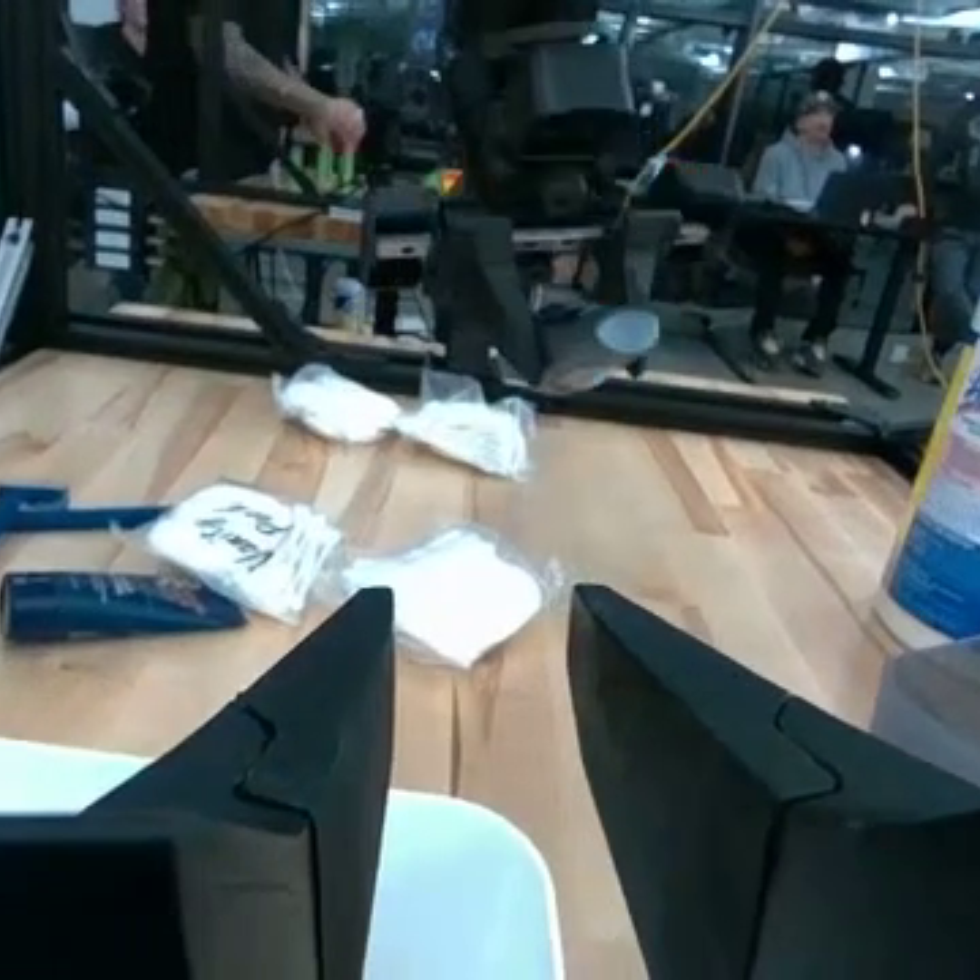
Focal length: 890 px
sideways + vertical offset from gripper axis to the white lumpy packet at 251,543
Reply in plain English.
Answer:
In the tool frame, pointing the fingers straight at the white lumpy packet at 251,543 calls for a shift of 3.6 in left and 4.8 in down.
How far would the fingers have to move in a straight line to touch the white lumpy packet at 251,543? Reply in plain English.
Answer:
The white lumpy packet at 251,543 sits 13.3 in from the gripper's fingertips.
